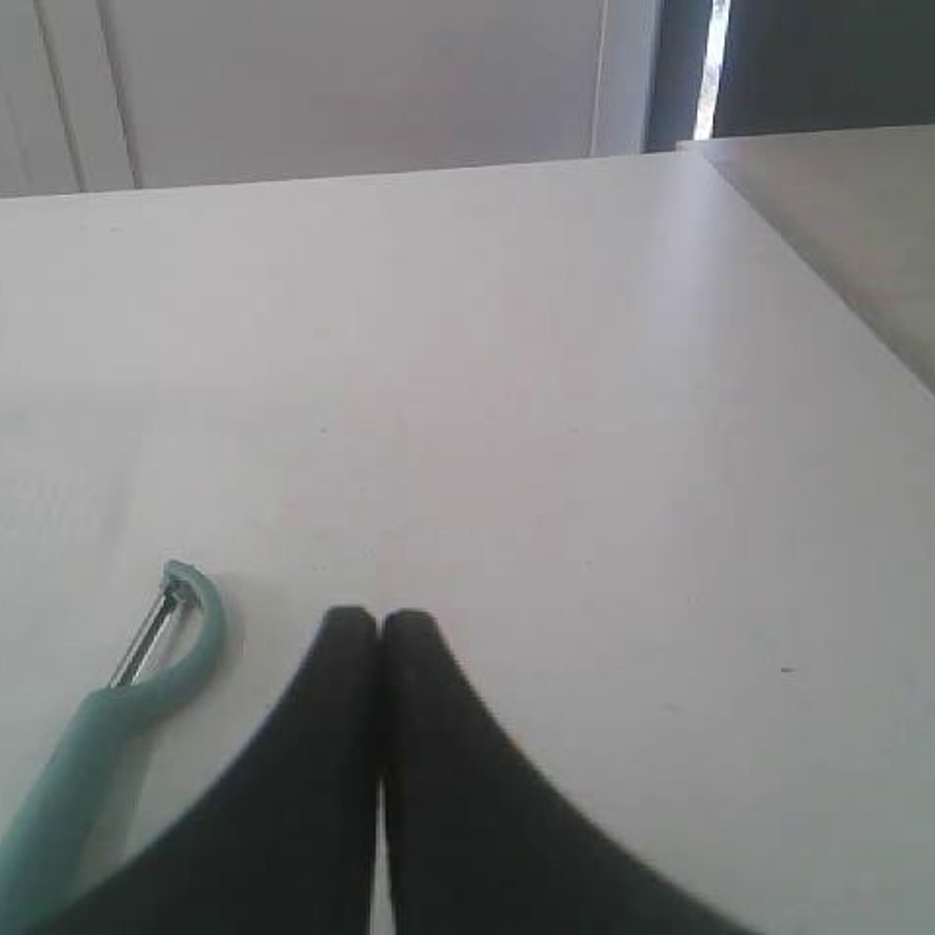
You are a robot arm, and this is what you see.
- Want the peeler @ (125,711) farther from the image centre? Push it from which side, left or right?
- right
- Which side of the gripper, right or left, faces away from the peeler @ (125,711) in the camera image?
- right
